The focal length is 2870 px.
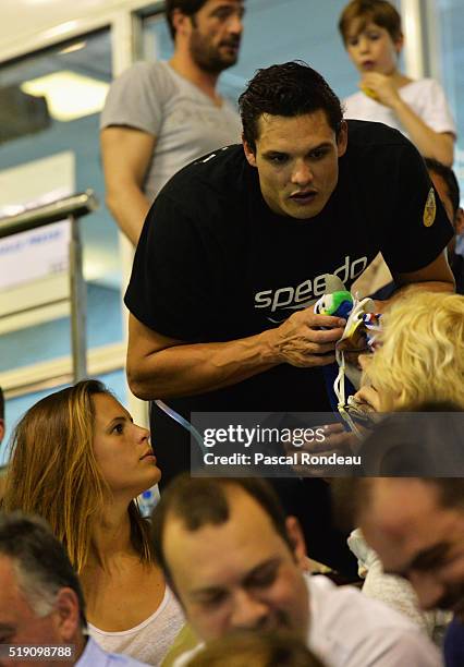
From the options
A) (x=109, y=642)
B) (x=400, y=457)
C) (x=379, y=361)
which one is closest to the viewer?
(x=400, y=457)

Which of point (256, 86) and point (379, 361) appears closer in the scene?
point (379, 361)

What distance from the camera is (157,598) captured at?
16.6 ft

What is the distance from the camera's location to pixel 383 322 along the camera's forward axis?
14.6ft

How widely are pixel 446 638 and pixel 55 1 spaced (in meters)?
7.98

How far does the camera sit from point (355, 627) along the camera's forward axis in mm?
3359

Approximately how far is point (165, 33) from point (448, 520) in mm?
7299

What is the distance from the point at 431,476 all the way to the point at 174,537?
1.21 ft

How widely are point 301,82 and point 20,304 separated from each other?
173 inches

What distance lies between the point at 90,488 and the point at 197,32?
2.64 m

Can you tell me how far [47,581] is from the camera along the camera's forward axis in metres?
3.72

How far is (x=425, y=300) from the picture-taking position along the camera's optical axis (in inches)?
164

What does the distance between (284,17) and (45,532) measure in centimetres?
622

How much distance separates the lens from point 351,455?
419 centimetres

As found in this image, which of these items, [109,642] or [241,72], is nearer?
[109,642]

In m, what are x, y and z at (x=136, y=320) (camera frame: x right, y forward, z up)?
(-0.18, 5.36, 0.02)

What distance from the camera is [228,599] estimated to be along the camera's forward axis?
333 cm

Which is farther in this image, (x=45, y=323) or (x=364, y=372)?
(x=45, y=323)

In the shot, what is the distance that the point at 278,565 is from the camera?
3367mm

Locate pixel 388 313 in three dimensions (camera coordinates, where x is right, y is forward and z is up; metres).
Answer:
(0.24, 4.44, 0.03)

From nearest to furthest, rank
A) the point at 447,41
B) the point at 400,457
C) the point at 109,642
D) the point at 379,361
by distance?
the point at 400,457
the point at 379,361
the point at 109,642
the point at 447,41

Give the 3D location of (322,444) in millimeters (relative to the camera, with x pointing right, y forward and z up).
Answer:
(143, 4520, -174)

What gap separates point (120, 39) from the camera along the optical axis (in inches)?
408
